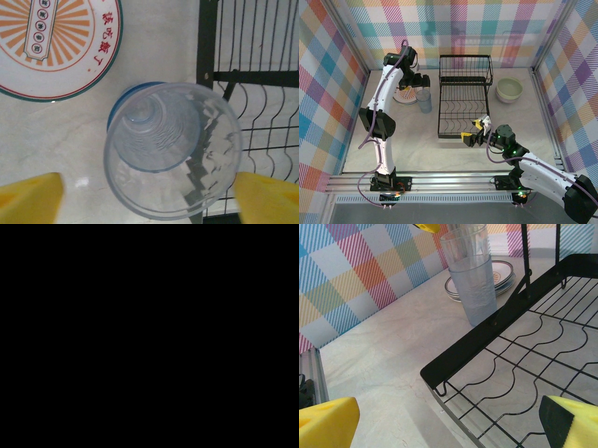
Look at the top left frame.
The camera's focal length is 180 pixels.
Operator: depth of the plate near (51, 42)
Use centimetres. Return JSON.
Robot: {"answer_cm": 24}
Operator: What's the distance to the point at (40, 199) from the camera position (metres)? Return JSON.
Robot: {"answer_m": 0.08}
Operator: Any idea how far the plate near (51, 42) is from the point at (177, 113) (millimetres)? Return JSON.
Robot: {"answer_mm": 191}
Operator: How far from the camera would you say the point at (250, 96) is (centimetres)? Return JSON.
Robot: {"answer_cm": 32}
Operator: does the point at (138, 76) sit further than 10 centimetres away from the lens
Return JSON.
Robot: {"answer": true}
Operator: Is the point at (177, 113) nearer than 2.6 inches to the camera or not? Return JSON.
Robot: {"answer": false}
